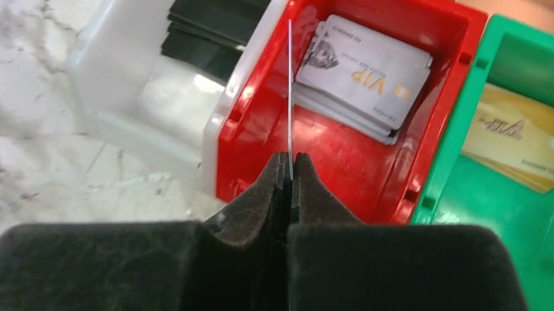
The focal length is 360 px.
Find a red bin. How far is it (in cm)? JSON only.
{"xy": [373, 172], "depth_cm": 27.8}
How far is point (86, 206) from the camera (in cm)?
29.5
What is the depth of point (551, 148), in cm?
26.3
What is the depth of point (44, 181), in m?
0.303
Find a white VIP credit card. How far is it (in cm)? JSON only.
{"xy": [369, 69], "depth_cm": 27.5}
